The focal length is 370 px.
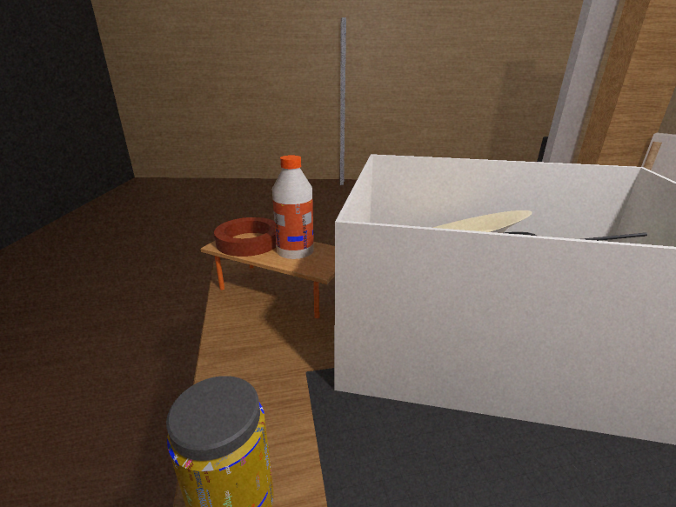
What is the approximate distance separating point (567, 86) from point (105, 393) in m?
2.146

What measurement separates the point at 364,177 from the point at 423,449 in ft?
1.117

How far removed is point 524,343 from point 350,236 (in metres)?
0.204

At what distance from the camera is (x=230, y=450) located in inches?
10.05

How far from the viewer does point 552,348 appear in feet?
1.194

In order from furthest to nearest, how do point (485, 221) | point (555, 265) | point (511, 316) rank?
point (485, 221) > point (511, 316) > point (555, 265)

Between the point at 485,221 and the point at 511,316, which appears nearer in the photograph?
the point at 511,316

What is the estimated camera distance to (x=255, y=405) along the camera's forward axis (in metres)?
0.276

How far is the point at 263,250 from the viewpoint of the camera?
1.947 ft

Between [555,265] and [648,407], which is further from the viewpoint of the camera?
[648,407]

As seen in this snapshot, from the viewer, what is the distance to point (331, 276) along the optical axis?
0.538m

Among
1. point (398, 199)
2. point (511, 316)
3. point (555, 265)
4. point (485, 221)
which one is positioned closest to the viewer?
point (555, 265)

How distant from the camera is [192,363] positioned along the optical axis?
4.855 feet

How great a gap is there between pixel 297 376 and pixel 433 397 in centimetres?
16.7

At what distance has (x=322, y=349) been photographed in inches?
20.17

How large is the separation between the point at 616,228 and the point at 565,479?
16.13 inches

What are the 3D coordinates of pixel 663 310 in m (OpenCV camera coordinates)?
(0.286, 0.050, 0.326)

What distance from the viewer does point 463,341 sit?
380 mm

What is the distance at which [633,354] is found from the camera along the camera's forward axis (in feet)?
1.148

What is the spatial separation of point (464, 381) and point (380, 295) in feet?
0.454

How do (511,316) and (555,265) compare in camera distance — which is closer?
(555,265)

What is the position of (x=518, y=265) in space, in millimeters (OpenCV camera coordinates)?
(162, 11, 332)

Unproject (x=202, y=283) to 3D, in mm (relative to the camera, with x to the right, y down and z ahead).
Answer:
(-743, 167, 2016)
